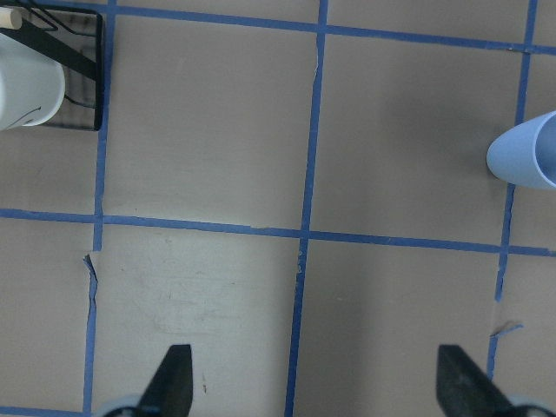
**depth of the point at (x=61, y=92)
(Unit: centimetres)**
Approx. 39.3 cm.

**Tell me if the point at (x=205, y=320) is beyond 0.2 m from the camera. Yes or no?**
Yes.

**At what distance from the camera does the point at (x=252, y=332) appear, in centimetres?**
Approx. 48.7 cm.

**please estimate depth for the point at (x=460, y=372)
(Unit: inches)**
Approx. 5.0 in.

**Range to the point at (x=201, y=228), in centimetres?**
Approx. 47.8 cm.

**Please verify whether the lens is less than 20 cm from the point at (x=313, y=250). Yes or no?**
No.

